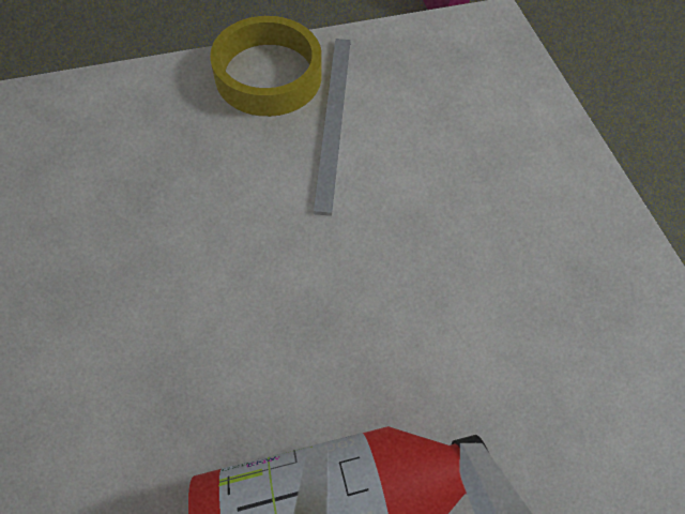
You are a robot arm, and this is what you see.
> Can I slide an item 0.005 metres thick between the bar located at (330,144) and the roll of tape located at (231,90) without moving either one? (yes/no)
Yes
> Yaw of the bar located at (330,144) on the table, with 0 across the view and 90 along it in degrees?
85°
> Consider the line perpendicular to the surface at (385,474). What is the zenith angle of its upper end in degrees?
9°
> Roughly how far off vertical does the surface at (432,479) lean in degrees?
59°
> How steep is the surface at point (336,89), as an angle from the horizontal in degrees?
0°
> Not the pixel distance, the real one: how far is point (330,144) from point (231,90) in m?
0.090 metres
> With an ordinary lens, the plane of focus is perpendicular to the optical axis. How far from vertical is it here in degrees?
63°
